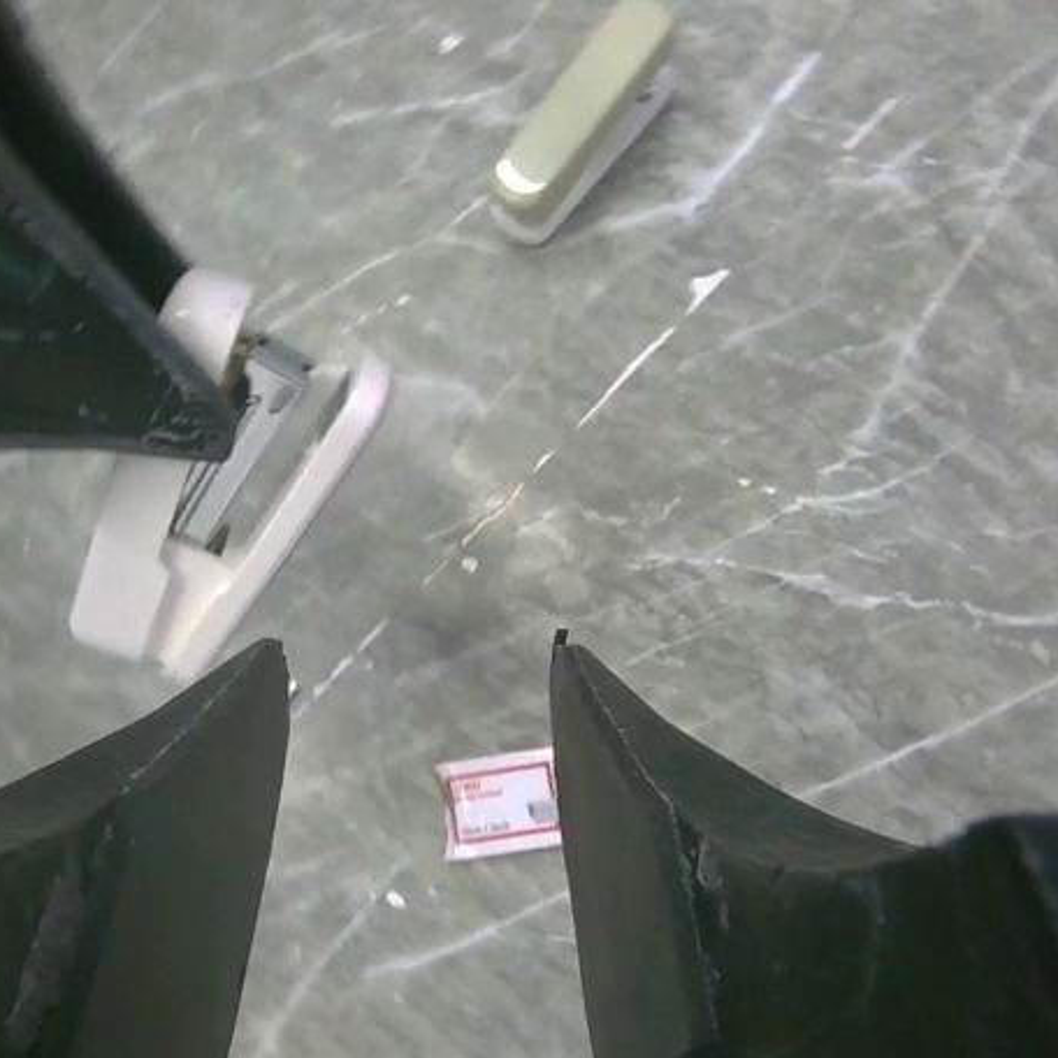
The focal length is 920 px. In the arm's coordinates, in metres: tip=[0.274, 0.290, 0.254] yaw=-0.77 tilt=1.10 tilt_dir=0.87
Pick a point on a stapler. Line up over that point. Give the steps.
Stapler: pixel (235, 497)
Spot straight below the gripper: (526, 718)
Gap right in the image ≈ -0.054 m
Gap up in the image ≈ 0.045 m
Image right, in the arm's axes = (cos(yaw), sin(yaw)) = (cos(-0.77), sin(-0.77)) = (0.718, -0.696)
Image up, in the arm's axes = (-sin(yaw), cos(yaw)) = (0.696, 0.718)
Move = gap right · image right + gap up · image up = -0.054 · (0.718, -0.696) + 0.045 · (0.696, 0.718) = (-0.007, 0.070) m
Target = tip + move = (0.274, 0.290) + (-0.007, 0.070) = (0.267, 0.360) m
Length of the move = √((-0.007)² + 0.070²) = 0.070 m
Lined up before the move (within 0.02 m)? 0.070 ≥ 0.02, so no
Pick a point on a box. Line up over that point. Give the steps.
Box: pixel (502, 803)
Spot straight below the gripper: (526, 718)
Gap right in the image ≈ -0.009 m
Gap up in the image ≈ -0.034 m
Image right, in the arm's axes = (cos(yaw), sin(yaw)) = (cos(-0.77), sin(-0.77)) = (0.718, -0.696)
Image up, in the arm's axes = (-sin(yaw), cos(yaw)) = (0.696, 0.718)
Move = gap right · image right + gap up · image up = -0.009 · (0.718, -0.696) + (-0.034) · (0.696, 0.718) = (-0.030, -0.018) m
Target = tip + move = (0.274, 0.290) + (-0.030, -0.018) = (0.244, 0.272) m
Length of the move = √((-0.030)² + (-0.018)²) = 0.035 m
Lined up before the move (within 0.02 m)? 0.035 ≥ 0.02, so no
